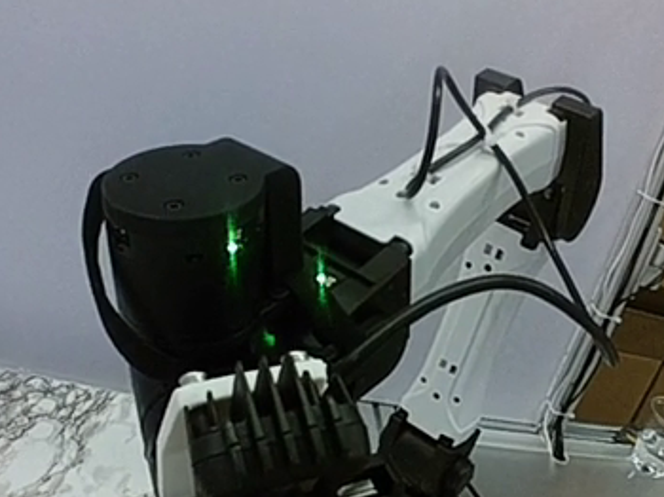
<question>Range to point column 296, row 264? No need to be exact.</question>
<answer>0.25 m</answer>
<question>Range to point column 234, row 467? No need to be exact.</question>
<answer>0.13 m</answer>
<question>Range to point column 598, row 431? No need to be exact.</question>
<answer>0.87 m</answer>
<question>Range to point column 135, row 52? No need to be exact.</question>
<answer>0.63 m</answer>
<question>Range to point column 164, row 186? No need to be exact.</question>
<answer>0.21 m</answer>
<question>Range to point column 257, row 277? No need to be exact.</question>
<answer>0.23 m</answer>
